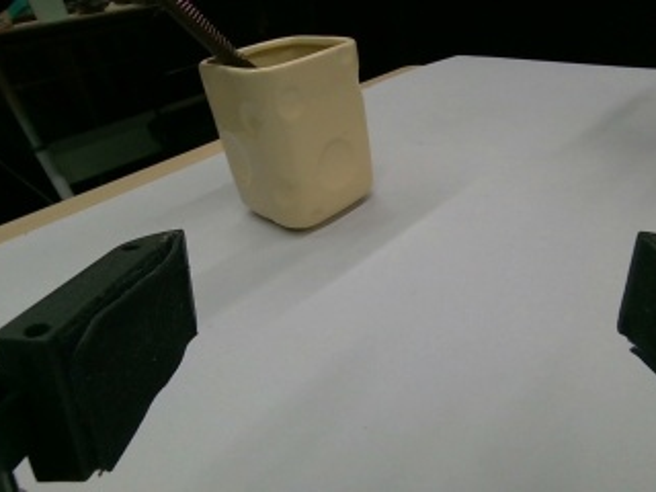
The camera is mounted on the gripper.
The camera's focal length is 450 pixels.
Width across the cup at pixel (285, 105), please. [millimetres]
97 mm.
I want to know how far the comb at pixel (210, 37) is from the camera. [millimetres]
253 mm.
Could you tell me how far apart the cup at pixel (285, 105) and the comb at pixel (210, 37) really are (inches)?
2.3 in.
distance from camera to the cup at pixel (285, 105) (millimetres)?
256 mm.
